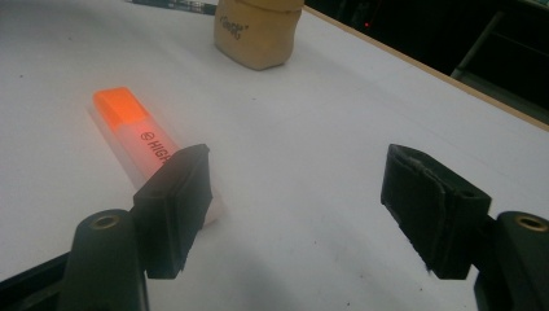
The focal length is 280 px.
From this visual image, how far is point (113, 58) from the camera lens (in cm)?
24.0

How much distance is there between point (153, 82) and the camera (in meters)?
0.227

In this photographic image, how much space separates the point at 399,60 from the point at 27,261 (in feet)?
1.426

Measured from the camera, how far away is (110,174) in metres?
0.154

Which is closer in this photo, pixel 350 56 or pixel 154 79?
pixel 154 79

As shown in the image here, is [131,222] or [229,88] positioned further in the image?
[229,88]

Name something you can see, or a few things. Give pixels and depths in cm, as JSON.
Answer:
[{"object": "highlighter", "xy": [134, 134], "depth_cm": 16.0}, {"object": "cup", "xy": [258, 33], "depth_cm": 25.4}]

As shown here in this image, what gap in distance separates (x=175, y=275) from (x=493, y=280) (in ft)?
0.242

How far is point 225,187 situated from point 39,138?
0.111m

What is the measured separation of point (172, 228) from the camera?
0.068m

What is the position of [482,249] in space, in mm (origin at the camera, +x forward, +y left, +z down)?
(65, -49, 22)

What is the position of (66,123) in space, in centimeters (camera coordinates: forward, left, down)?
(17.4, 12.9, -2.0)

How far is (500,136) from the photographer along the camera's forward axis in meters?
0.288

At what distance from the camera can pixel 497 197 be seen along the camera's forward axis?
0.212m

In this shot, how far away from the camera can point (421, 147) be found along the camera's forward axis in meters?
0.242

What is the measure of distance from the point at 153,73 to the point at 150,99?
0.129 ft

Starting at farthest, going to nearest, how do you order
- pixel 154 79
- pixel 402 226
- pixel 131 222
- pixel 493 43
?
pixel 493 43 > pixel 154 79 > pixel 402 226 > pixel 131 222

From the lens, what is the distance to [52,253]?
0.118 meters
